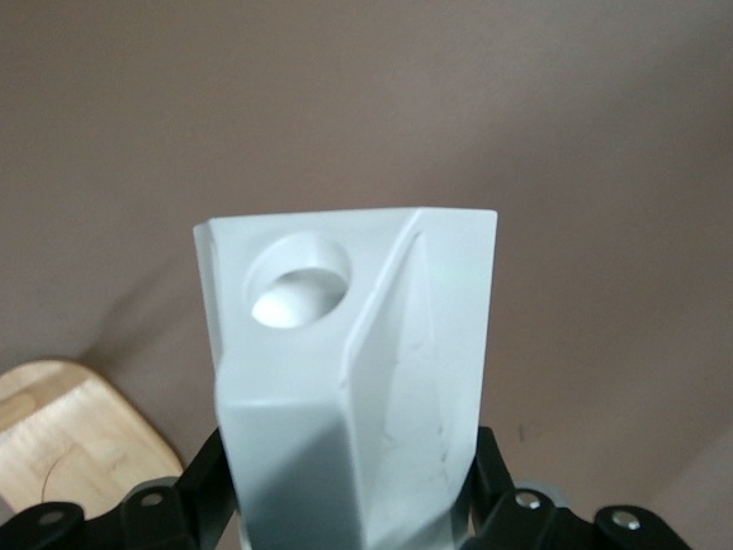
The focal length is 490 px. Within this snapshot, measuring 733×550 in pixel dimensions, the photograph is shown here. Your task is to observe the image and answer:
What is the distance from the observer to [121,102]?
1.543 ft

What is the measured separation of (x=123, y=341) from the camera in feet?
1.568

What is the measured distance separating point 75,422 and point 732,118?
77.4 centimetres

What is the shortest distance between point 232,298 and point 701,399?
2.092ft

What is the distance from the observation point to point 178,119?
478 millimetres

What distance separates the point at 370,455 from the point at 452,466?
0.113ft

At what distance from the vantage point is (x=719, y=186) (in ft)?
1.817

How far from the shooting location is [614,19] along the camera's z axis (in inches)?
20.91

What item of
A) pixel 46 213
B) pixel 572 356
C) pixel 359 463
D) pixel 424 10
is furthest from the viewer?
pixel 572 356

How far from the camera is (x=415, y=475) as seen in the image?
126mm

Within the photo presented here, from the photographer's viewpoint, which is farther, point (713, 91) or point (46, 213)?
point (713, 91)

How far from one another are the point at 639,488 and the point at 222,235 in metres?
0.616

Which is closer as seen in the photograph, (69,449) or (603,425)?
(69,449)

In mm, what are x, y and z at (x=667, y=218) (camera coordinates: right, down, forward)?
(345, -65, 547)

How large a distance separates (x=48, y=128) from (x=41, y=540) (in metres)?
0.472

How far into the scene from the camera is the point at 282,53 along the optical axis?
1.600 ft

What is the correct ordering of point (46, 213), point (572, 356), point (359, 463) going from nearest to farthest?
point (359, 463)
point (46, 213)
point (572, 356)

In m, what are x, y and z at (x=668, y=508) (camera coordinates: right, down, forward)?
(0.357, 0.276, 0.560)

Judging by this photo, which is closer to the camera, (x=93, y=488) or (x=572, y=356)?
(x=93, y=488)

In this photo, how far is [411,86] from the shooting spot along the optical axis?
1.657ft

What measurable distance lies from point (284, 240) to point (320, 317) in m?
0.020

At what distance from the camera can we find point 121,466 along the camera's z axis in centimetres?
47.4

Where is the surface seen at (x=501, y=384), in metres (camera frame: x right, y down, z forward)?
(0.147, 0.119, 0.528)
